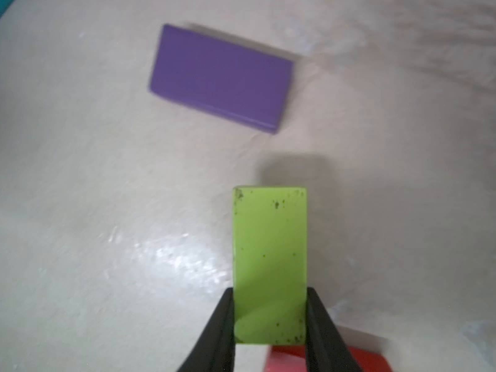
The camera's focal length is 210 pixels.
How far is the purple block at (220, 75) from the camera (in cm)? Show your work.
True size ≈ 6.2 cm
Edge pixels: (156, 55), (288, 96)
Apparent size = √((288 - 156)² + (96 - 55)²) = 138 px
Distance from the camera = focal length · true size / apparent size = 210 · 6.2 / 138 = 9.4 cm
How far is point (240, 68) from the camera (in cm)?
9.2
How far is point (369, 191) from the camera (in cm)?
10.7
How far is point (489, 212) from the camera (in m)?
0.104
